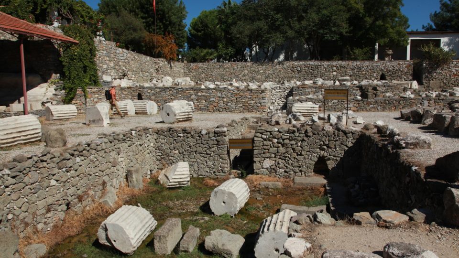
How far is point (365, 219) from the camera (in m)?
5.512
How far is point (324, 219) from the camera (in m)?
5.695
